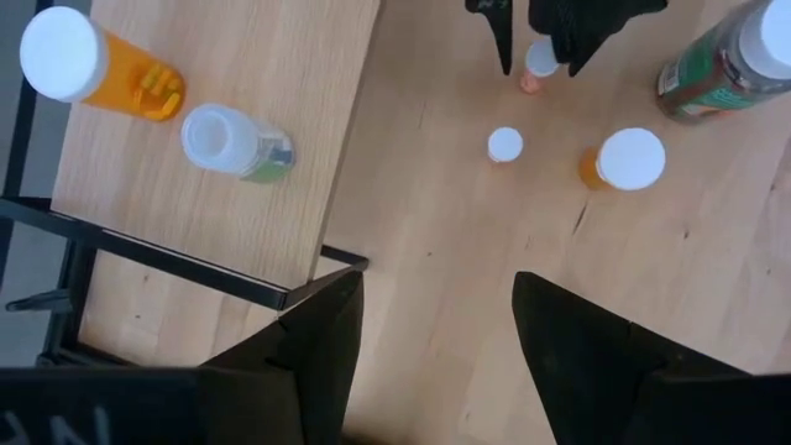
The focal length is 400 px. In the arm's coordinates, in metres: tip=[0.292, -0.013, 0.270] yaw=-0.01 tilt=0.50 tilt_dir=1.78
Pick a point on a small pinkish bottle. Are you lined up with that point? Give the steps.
Small pinkish bottle: pixel (541, 66)
Where the gripper would land: (446, 288)
Gap right in the picture ≈ 0.078 m
Gap up in the picture ≈ 0.171 m
Picture right, in the arm's axes = (cos(yaw), sin(yaw)) = (cos(-0.01), sin(-0.01)) = (1.000, -0.010)
Picture up, in the arm's axes = (-sin(yaw), cos(yaw)) = (0.010, 1.000)
Move = gap right * picture right + gap up * picture up = 0.078 * (1.000, -0.010) + 0.171 * (0.010, 1.000) = (0.080, 0.170) m
Goal = tip + move = (0.292, -0.013) + (0.080, 0.170) = (0.372, 0.157) m
Distance to move = sqrt(0.080^2 + 0.170^2) = 0.188 m
Lined up (within 0.02 m)? 0.188 >= 0.02, so no
